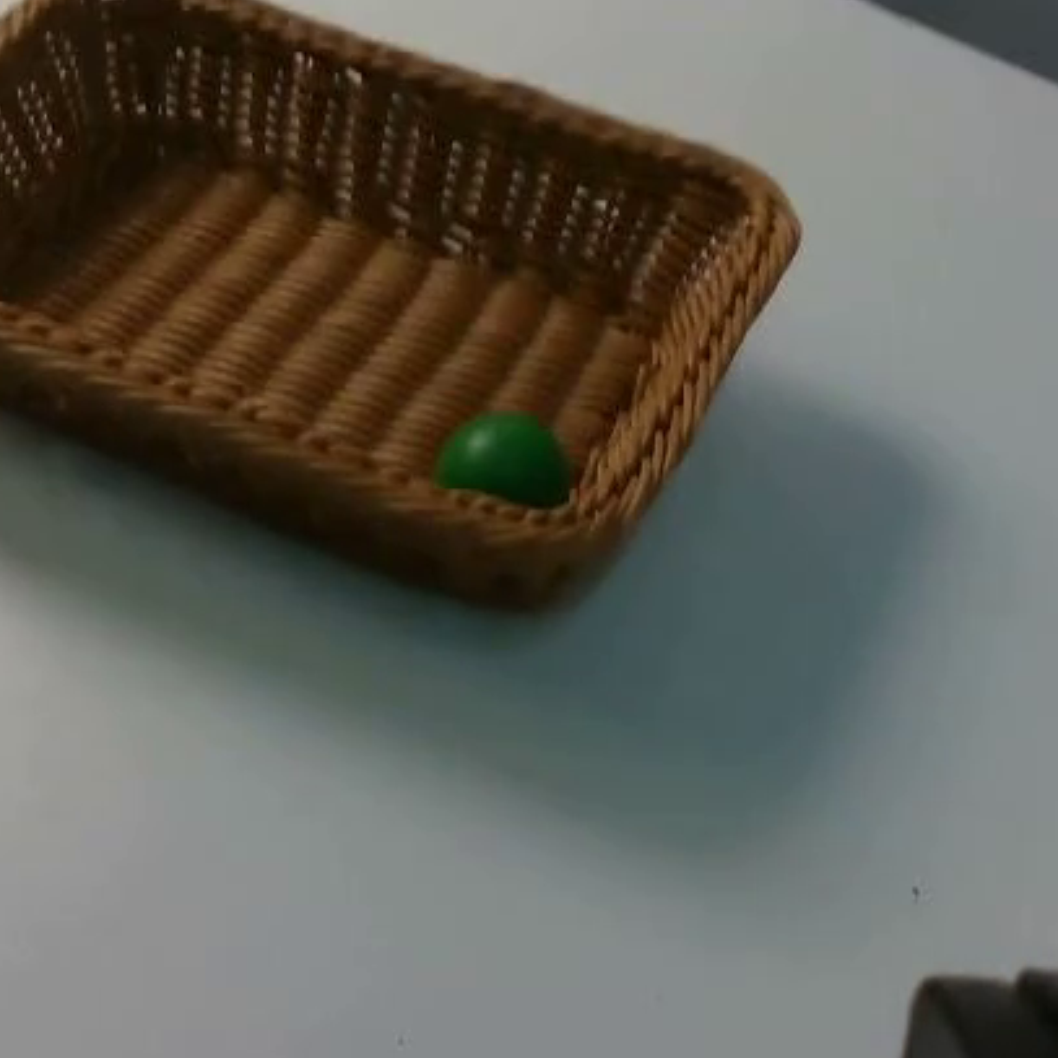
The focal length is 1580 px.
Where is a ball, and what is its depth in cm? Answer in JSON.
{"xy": [505, 458], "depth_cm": 49.1}
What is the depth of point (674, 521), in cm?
52.9
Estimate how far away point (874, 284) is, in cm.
60.7
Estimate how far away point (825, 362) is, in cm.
58.0
